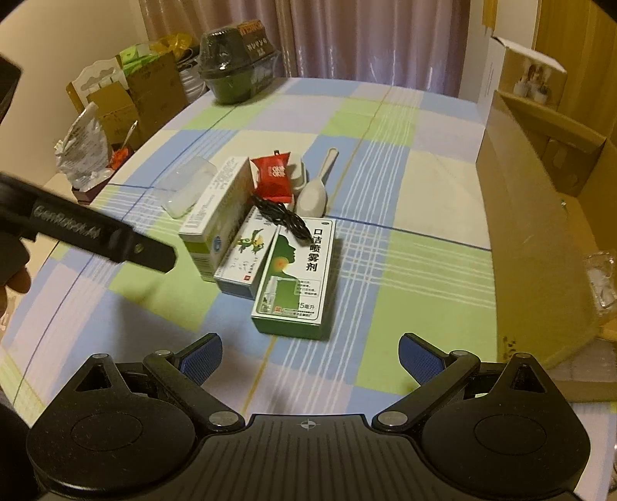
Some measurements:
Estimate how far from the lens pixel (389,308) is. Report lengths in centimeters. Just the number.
24.9
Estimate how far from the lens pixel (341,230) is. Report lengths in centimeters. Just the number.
30.8
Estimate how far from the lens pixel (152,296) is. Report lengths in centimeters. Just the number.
27.6
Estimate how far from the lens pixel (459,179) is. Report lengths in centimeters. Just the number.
34.6
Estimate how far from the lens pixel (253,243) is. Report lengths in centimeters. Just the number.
27.2
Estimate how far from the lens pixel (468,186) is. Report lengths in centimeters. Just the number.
33.7
